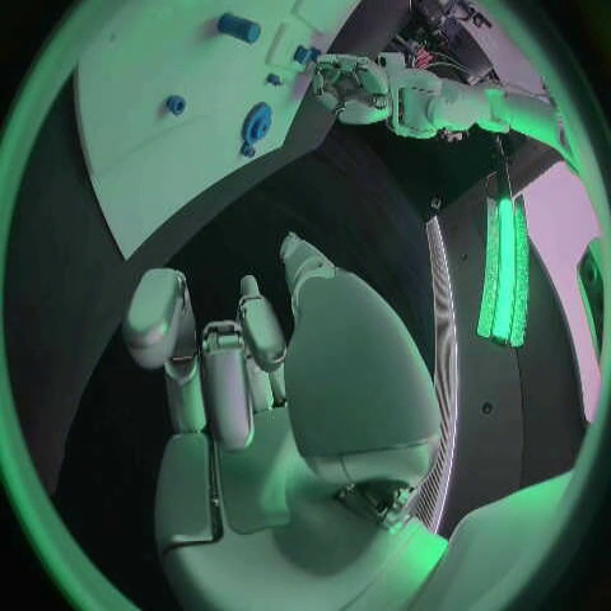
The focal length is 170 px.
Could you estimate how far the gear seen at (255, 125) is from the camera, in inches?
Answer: I'd say 8.1 inches.
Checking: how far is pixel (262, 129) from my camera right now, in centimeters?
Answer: Close to 22.0 centimeters.
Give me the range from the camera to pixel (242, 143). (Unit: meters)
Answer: 0.228 meters or so.
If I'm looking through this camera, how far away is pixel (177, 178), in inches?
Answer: Depth: 6.3 inches.
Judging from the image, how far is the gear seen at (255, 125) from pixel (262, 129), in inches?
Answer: Straight line: 0.7 inches.
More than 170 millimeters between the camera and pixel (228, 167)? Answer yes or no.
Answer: Yes.
